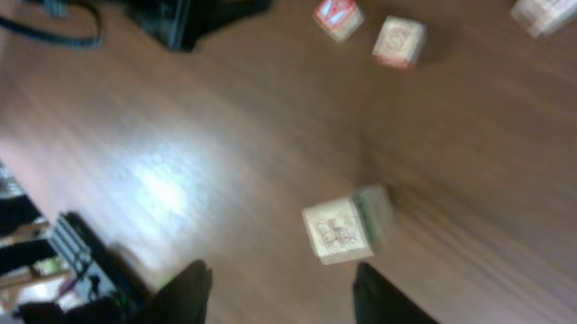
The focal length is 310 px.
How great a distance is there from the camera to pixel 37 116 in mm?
564

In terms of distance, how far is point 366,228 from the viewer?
17.7 cm

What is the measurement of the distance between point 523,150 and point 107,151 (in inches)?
20.96

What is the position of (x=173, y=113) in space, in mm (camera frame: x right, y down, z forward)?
(-160, -67, 424)

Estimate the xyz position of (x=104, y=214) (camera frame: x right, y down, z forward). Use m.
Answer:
(-0.296, 0.085, 0.485)

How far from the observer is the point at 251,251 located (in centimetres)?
37.3

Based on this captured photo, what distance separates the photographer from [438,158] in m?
0.29

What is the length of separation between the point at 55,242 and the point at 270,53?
480 millimetres

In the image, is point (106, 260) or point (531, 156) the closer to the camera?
point (531, 156)

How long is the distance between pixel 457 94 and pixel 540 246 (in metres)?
0.14

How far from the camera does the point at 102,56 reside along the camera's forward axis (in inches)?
19.16

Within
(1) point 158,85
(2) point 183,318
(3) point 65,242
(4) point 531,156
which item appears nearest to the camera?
(2) point 183,318

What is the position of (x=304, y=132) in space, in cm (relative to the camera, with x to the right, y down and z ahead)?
(1.8, -3.2, 34.4)

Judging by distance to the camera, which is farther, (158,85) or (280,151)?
(158,85)

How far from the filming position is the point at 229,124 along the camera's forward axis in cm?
38.6

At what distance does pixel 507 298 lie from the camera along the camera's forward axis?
10.55 inches

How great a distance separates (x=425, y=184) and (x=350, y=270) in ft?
0.38

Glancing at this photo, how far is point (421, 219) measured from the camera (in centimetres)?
29.6

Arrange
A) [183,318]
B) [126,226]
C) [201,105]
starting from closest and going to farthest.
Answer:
1. [183,318]
2. [201,105]
3. [126,226]

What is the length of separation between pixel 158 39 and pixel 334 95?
0.21 m

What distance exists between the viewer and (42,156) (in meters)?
0.56

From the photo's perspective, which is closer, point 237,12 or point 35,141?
point 237,12

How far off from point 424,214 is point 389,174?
0.05 metres
